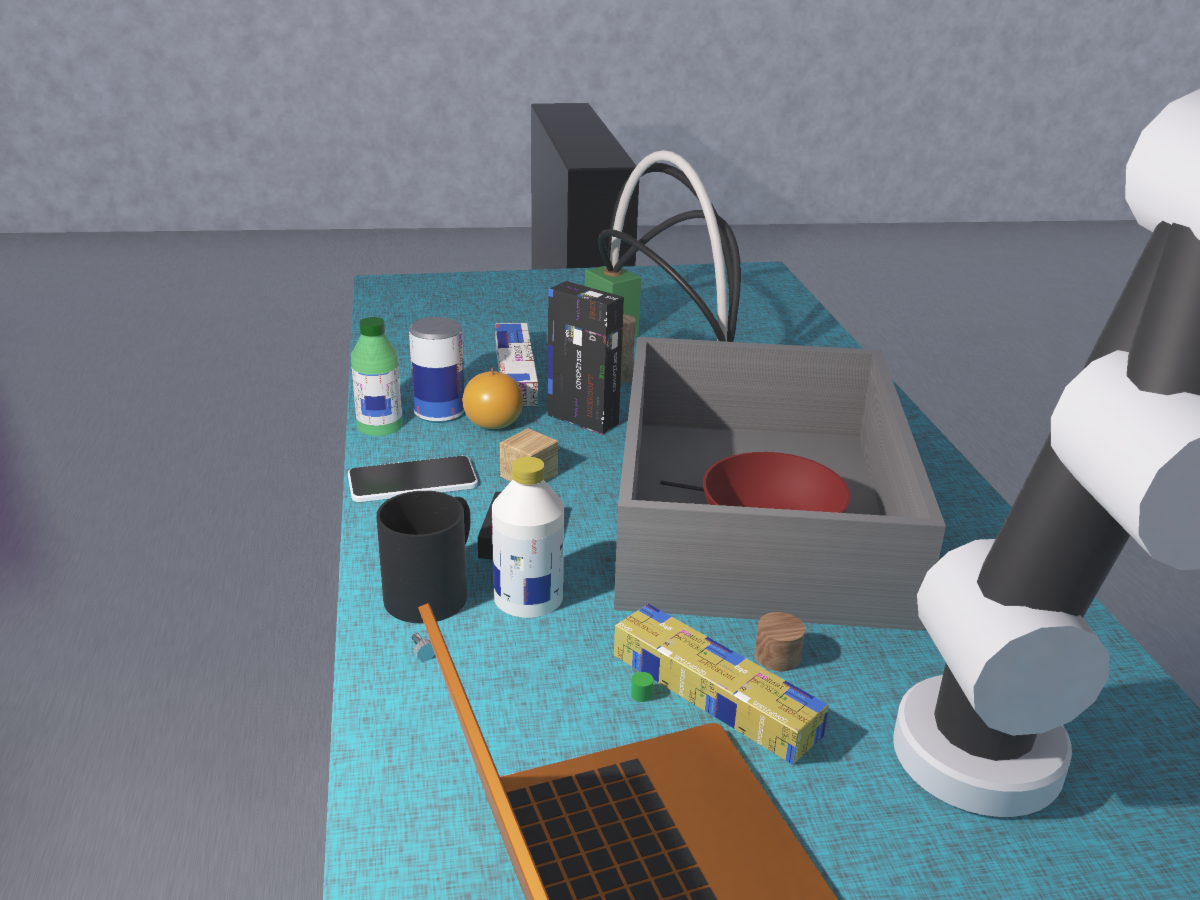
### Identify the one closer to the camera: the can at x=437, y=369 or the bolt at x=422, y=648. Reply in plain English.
Weighing the can at x=437, y=369 against the bolt at x=422, y=648 for camera distance, the nearer is the bolt.

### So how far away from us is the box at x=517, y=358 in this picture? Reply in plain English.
The estimated depth of the box at x=517, y=358 from the camera is 1.51 metres.

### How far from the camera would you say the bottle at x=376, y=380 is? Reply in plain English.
In this image, the depth of the bottle at x=376, y=380 is roughly 1.35 metres.

